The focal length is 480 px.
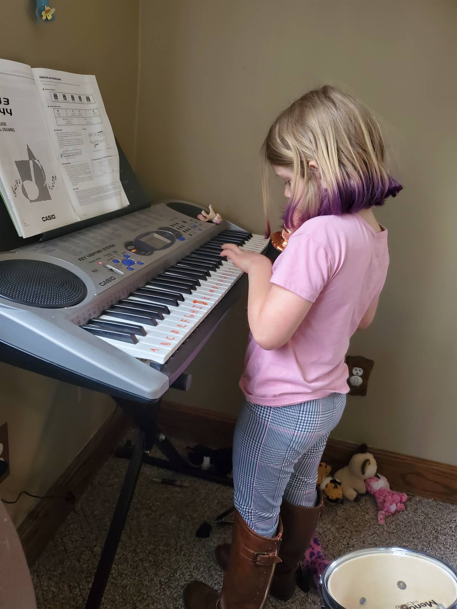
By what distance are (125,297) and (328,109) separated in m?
0.49

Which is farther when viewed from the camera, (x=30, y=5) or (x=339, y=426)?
(x=339, y=426)

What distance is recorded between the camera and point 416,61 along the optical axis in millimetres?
1334

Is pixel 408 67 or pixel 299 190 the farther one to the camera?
pixel 408 67

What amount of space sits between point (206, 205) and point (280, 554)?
1047mm

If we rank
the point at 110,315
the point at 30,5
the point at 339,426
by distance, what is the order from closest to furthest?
the point at 110,315 → the point at 30,5 → the point at 339,426

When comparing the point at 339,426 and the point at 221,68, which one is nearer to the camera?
the point at 221,68

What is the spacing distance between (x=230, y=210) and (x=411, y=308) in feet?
2.18

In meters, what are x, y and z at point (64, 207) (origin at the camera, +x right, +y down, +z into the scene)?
(-0.35, -0.21, 1.01)

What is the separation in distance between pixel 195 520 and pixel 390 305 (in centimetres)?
91

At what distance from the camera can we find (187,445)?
1808 mm

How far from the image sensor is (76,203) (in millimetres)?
1044

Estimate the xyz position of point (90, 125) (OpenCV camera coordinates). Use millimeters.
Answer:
(-324, -422, 1124)

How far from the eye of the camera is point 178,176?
1.57 m

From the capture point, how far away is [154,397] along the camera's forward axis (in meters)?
0.63

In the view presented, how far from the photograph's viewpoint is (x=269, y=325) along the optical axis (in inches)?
31.0

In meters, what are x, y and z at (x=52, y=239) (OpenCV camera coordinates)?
(-0.36, -0.13, 0.99)

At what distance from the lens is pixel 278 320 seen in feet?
2.56

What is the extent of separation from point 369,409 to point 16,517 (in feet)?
3.77

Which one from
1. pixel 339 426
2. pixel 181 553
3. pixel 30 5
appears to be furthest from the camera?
pixel 339 426

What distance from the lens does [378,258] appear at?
2.88 ft

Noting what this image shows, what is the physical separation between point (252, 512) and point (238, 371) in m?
0.76

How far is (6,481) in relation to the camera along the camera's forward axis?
117cm
